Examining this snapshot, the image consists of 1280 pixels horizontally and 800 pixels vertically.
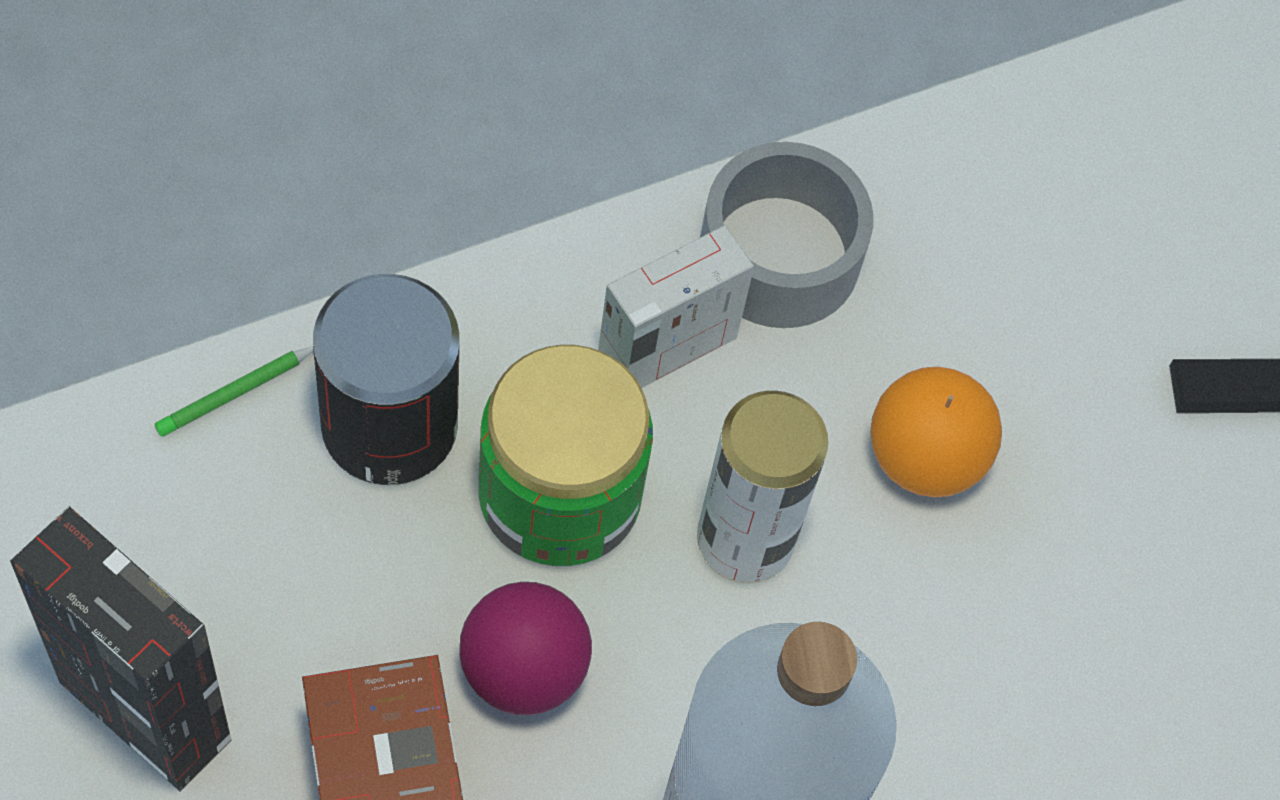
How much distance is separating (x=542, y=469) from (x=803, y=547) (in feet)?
0.579

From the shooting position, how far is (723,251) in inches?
51.83

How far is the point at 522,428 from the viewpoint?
1.246 meters

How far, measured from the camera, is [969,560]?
1343mm

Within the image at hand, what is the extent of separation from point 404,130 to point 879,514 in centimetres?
104.7

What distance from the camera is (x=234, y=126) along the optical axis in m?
2.277

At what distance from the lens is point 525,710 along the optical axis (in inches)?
49.25

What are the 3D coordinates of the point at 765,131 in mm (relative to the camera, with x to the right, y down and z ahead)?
(117, -251, 2318)

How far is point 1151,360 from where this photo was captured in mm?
1405

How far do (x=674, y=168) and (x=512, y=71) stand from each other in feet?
0.594

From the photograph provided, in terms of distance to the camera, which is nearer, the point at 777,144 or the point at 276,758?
the point at 276,758

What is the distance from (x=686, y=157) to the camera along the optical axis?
2299 millimetres

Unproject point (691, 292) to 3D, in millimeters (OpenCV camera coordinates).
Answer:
(27, -56, 1304)

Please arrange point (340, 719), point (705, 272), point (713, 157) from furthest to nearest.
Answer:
point (713, 157)
point (705, 272)
point (340, 719)

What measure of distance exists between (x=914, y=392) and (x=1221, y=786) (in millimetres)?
261

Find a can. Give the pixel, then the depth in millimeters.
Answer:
(761, 485), 1210 millimeters

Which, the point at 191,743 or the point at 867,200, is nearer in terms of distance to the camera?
the point at 191,743

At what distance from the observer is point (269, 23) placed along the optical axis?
7.641 ft
